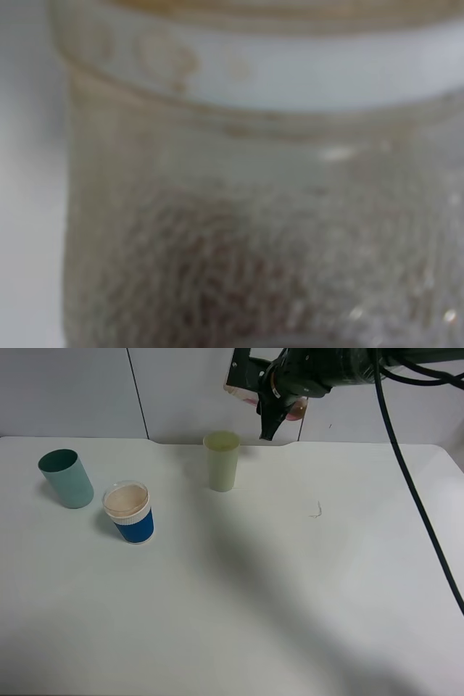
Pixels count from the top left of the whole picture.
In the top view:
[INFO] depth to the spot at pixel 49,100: 24 centimetres.
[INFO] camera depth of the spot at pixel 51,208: 24 centimetres.
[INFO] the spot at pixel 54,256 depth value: 24 centimetres.
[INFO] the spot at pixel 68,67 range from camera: 24 centimetres.
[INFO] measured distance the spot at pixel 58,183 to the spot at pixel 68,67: 6 centimetres.
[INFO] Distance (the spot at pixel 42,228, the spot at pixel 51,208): 1 centimetre.
